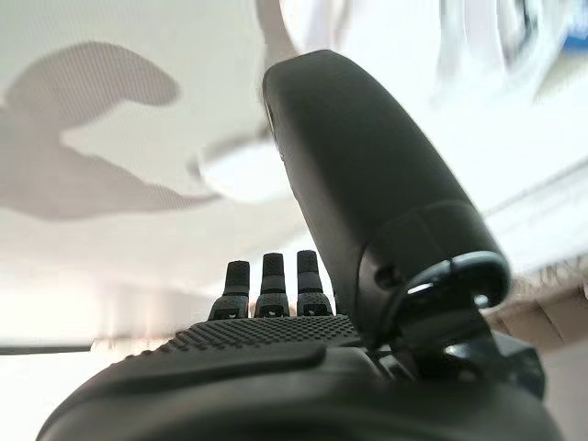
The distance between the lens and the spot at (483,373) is 2 in.
